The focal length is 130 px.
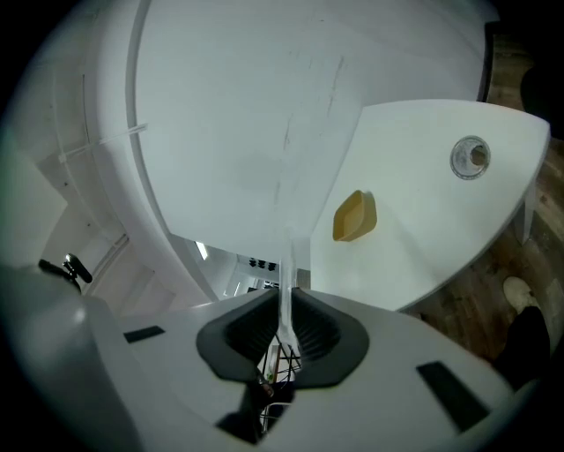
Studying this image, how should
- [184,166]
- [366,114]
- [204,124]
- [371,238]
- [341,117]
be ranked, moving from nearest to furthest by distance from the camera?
1. [371,238]
2. [366,114]
3. [341,117]
4. [204,124]
5. [184,166]

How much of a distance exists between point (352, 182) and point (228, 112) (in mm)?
619

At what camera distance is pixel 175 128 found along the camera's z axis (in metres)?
0.521

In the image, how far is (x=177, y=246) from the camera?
56.91 inches

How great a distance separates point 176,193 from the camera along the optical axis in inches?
32.95

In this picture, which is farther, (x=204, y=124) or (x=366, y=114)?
(x=204, y=124)

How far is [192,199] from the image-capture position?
85.0 cm

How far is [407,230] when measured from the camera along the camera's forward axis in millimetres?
193

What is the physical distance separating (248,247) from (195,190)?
0.625 m

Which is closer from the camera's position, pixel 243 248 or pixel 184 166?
pixel 184 166

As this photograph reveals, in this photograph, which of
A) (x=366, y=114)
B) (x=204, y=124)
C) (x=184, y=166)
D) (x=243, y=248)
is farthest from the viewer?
(x=243, y=248)

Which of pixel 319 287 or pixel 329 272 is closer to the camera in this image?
pixel 329 272

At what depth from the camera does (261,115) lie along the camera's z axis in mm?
480

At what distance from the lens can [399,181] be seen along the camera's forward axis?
0.747 ft

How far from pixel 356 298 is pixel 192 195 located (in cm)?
106.7

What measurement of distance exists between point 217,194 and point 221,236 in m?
0.422

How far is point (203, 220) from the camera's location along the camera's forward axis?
98.4 cm

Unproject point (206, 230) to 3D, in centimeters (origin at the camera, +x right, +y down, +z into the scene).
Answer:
(-67.2, 6.0, 107.4)

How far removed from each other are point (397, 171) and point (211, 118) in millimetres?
760

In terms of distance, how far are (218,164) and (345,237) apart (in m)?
0.718

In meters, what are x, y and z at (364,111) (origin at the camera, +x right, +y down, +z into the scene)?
(0.326, -0.451, 0.390)

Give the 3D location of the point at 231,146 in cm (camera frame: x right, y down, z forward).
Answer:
(-26.0, -38.9, 58.6)

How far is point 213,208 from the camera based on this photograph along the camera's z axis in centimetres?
88.6
